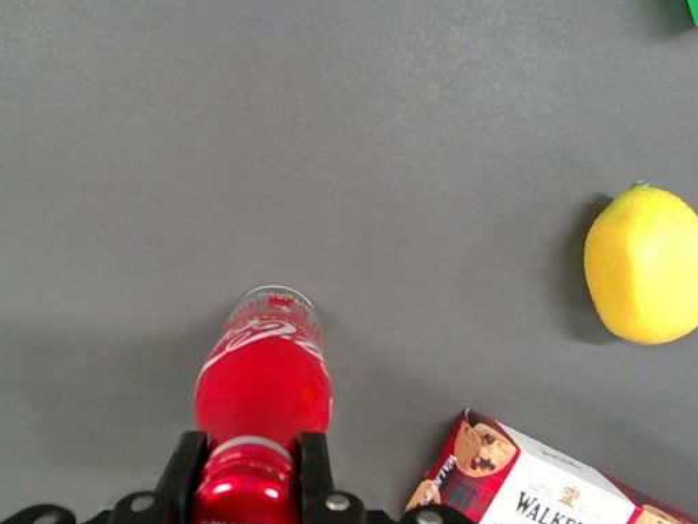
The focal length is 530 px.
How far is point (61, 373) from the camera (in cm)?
30.5
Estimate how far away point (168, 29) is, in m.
0.28
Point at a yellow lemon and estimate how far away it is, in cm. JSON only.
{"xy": [647, 263], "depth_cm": 25.6}
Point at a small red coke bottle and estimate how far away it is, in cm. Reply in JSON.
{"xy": [257, 389], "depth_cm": 17.3}
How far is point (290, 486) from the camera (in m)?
0.13
